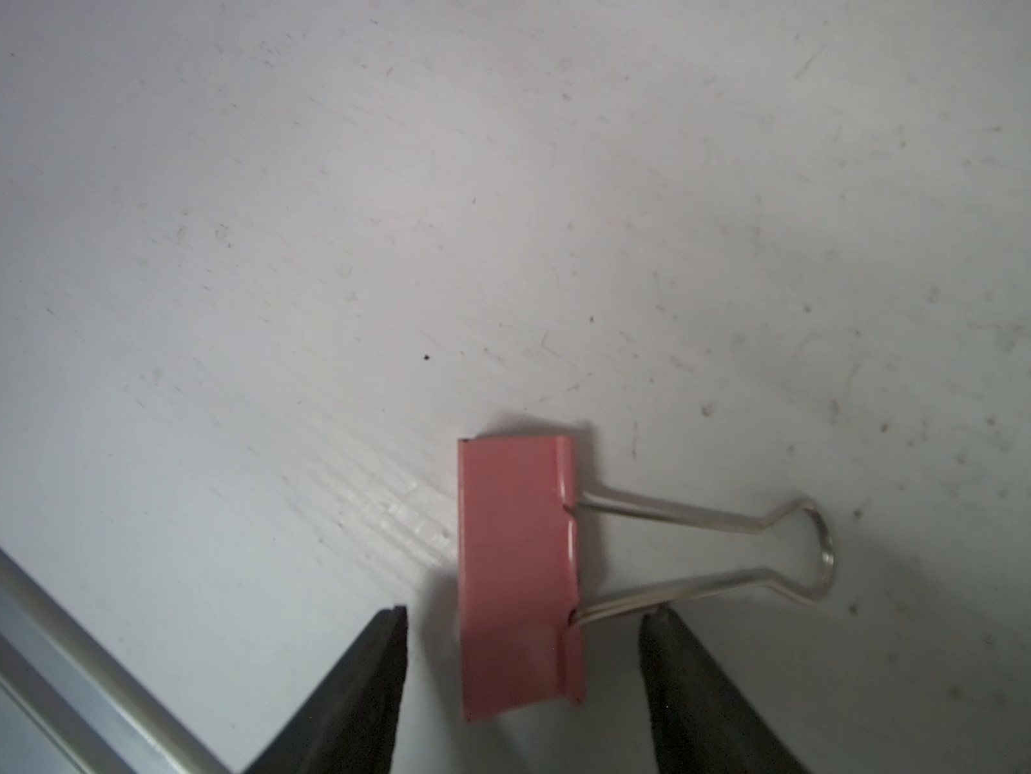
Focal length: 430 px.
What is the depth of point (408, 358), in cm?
11.1
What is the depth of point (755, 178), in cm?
10.5
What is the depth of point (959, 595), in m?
0.090
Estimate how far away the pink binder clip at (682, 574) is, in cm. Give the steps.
Actual span: about 8.1 cm
Edge pixels: (459, 579), (833, 572)
Apparent span = sqrt((833 - 459)^2 + (579 - 572)^2) = 374 px
Depth = focal length * actual span / apparent span = 430 * 8.1 / 374 = 9.3 cm
